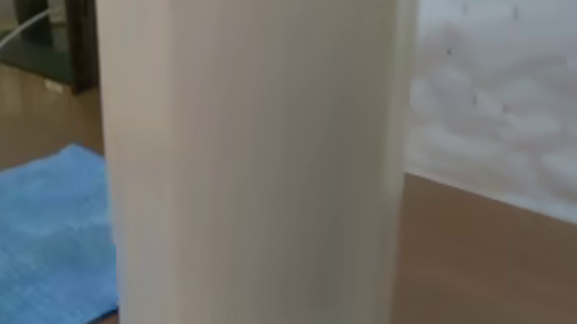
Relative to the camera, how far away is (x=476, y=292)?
17.23 inches

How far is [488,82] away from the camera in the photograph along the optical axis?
1.798ft

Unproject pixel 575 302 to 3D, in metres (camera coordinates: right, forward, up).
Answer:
(0.177, 0.426, -0.087)

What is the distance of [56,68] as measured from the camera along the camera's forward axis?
1153 mm

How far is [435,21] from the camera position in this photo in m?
0.57

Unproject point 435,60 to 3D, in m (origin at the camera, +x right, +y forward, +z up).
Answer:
(0.124, 0.579, 0.087)

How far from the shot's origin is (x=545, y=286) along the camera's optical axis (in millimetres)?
444

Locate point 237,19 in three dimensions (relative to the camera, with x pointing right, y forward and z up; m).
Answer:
(-0.004, 0.050, 0.011)

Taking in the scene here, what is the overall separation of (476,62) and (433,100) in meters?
0.05

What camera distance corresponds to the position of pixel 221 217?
0.05 meters

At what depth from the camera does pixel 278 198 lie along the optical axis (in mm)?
54

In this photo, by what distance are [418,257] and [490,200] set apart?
0.383ft

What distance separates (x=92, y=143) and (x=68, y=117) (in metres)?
0.11

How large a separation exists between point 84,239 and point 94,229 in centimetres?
1.6

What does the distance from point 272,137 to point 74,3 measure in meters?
1.00

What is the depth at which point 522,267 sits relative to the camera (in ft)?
1.53

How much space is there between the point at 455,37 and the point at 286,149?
53.5 centimetres

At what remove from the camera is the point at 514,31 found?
523 millimetres
